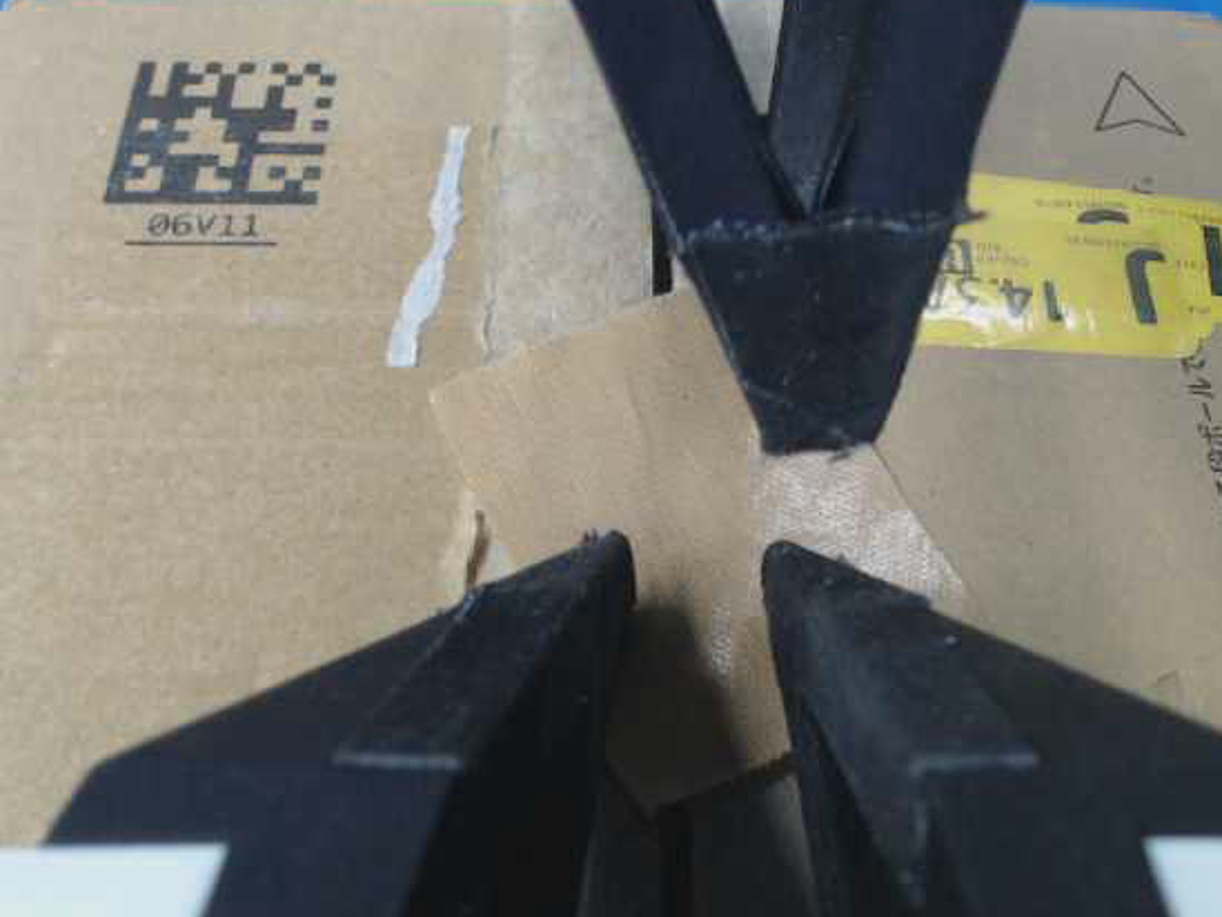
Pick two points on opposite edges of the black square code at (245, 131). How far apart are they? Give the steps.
Actual size ~ 3.0 cm
Opposite edges: (121, 130), (328, 132)
Size in the image = sqrt((328 - 121)**2 + (132 - 130)**2) = 207 px
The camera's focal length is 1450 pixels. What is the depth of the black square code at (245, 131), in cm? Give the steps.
Distance from the camera = focal length * actual size / size in the image = 1450 * 3.0 / 207 = 21.0 cm
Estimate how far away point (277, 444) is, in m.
0.182
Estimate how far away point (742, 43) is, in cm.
22.5
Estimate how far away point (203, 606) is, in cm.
16.9
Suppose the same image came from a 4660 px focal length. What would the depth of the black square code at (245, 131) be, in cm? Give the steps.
Distance from the camera = focal length * actual size / size in the image = 4660 * 3.0 / 207 = 67.5 cm
